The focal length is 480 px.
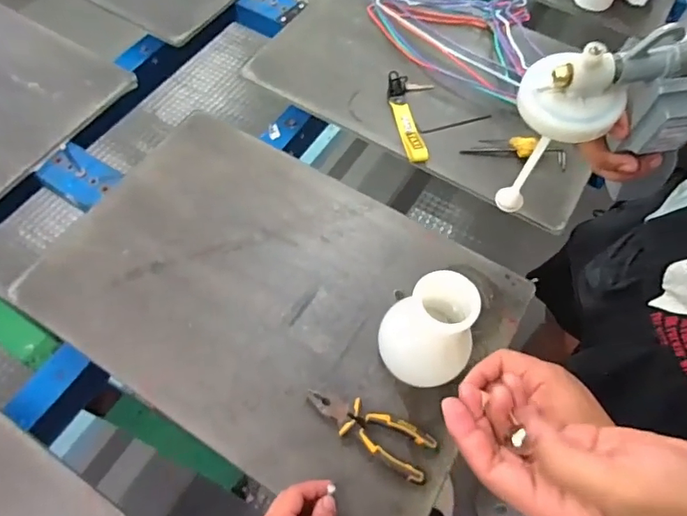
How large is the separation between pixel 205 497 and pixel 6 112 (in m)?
0.95

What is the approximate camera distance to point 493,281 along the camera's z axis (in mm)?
669

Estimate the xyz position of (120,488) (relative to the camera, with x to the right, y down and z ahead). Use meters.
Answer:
(-0.588, 0.607, 1.258)

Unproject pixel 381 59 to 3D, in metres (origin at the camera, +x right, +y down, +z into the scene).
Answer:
(0.068, -0.354, 0.864)

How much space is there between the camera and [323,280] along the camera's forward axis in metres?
0.66

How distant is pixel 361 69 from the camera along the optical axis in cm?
85.3

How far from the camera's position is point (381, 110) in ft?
2.67

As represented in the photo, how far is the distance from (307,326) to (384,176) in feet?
3.90

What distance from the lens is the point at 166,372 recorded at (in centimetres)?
58.3

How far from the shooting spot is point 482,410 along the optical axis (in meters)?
0.31

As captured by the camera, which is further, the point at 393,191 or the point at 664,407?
the point at 393,191

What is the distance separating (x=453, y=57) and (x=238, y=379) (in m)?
0.64

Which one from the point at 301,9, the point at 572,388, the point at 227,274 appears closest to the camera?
the point at 572,388

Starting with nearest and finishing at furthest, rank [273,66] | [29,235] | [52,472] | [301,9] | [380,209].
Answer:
1. [52,472]
2. [380,209]
3. [273,66]
4. [301,9]
5. [29,235]

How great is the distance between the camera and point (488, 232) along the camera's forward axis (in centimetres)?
160.4

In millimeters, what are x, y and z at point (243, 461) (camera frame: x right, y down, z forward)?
(-115, 233, 552)

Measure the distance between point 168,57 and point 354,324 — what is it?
69.5 cm

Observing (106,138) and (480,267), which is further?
(106,138)

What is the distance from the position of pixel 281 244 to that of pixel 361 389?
0.751 feet

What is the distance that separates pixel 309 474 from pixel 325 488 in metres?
0.03

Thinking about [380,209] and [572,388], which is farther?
[380,209]

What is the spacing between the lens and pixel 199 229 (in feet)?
2.26

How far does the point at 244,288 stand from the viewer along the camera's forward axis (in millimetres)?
650
